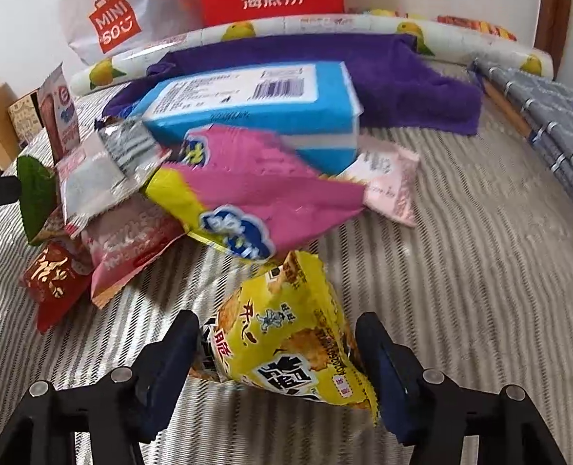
Question: How much extra distance from the camera does the surface at x=272, y=228 have compared with the surface at x=188, y=343 (meters)?
Answer: 0.028 m

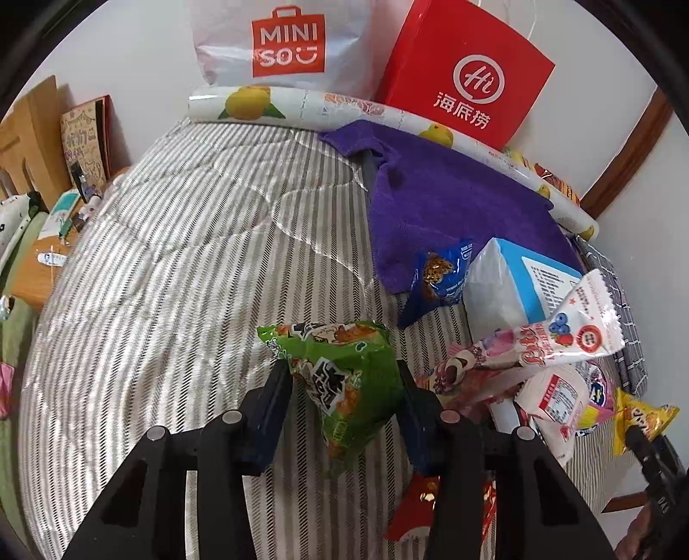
Question: How much extra distance from the camera does the surface at x=462, y=270 have compared with the surface at x=227, y=351 (meters)?
Answer: 0.031 m

